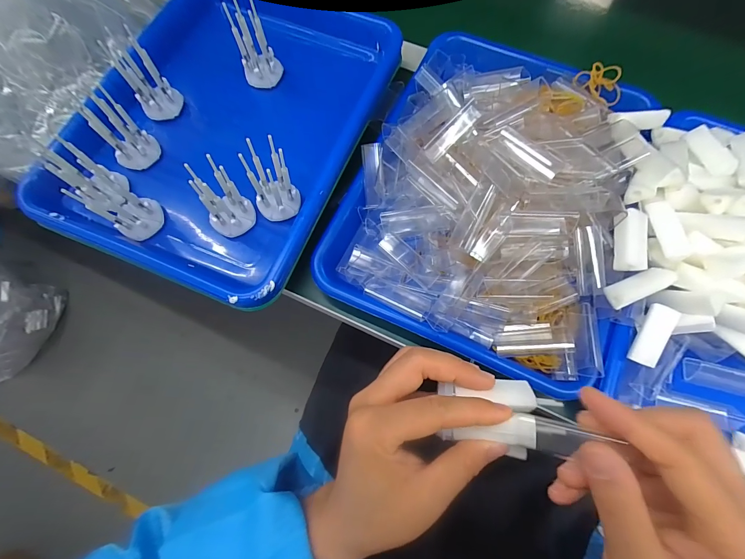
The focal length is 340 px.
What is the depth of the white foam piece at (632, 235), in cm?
25.9
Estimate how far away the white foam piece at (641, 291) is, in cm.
25.6
